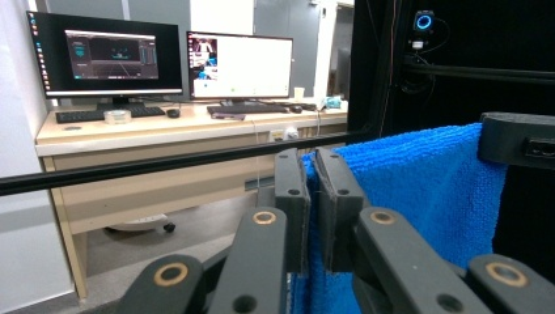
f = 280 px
Relative to the camera, the surface at (170, 158) sits at a depth of 91.0 cm.
In camera coordinates, the surface at (77, 192) has a depth of 110.9 cm.
The estimated depth of the surface at (388, 217) from the camera is 7.0 cm.
Looking through the camera, the surface at (92, 200) is about 114.3 cm away.
The distance between the lens and the surface at (47, 115) is 124.2 cm.
